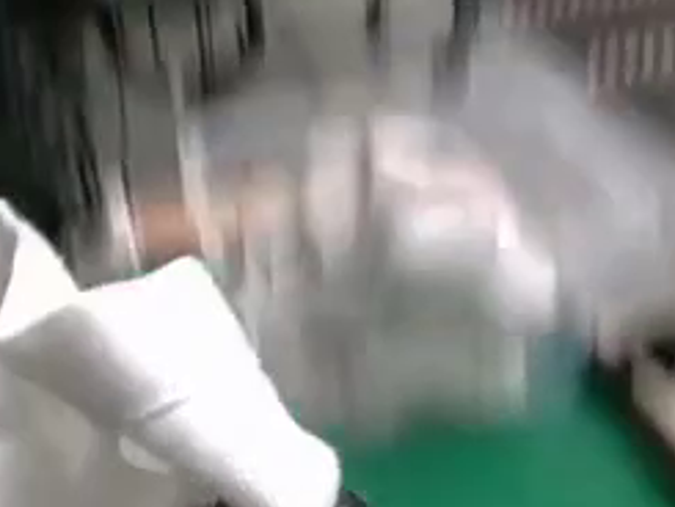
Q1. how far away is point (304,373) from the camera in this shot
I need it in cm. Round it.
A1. Estimated at 54cm.

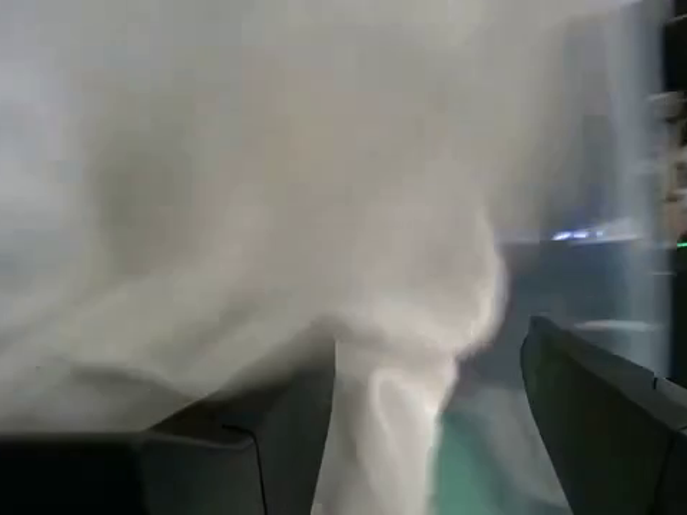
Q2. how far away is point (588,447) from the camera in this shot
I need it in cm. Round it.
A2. Estimated at 7cm.

